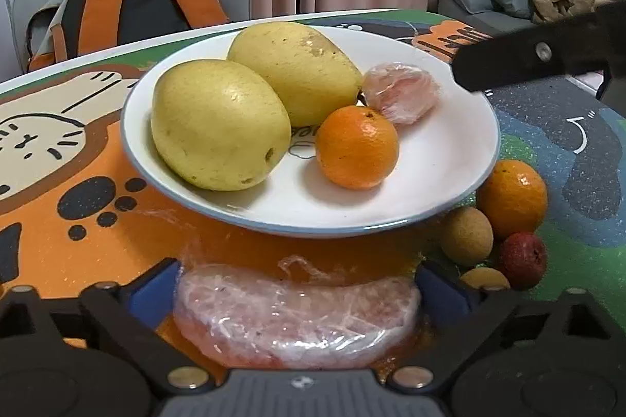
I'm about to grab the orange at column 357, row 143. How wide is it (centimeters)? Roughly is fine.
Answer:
My estimate is 4cm.
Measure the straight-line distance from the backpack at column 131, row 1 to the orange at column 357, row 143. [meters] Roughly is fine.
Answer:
Somewhere around 0.55m.
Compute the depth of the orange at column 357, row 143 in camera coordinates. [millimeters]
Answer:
I'd say 173mm.
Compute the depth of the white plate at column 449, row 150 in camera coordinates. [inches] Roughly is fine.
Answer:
8in from the camera.
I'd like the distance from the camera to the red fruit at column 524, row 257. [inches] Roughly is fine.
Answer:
The camera is 6in from the red fruit at column 524, row 257.
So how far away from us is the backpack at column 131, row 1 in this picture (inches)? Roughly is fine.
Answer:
That's 21in.
